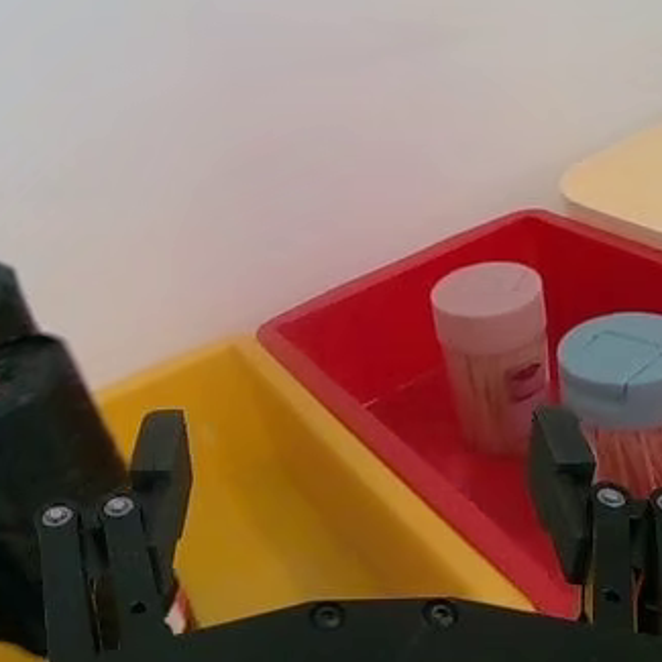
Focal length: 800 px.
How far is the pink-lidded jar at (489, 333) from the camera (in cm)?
39.4
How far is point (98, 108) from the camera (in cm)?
39.1
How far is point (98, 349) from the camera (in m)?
0.431
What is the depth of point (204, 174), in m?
0.427
